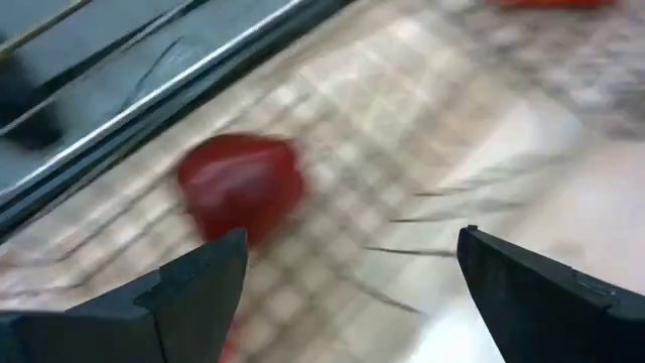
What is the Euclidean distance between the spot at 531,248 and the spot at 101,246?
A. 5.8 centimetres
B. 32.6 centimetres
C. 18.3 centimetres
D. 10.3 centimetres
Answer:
B
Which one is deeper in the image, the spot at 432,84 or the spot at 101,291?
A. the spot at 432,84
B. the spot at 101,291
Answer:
A
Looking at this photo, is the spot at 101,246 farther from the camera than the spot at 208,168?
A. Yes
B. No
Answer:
A
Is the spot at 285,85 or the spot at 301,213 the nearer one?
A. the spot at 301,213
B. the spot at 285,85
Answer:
A
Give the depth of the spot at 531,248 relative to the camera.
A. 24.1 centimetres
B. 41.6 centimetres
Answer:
A
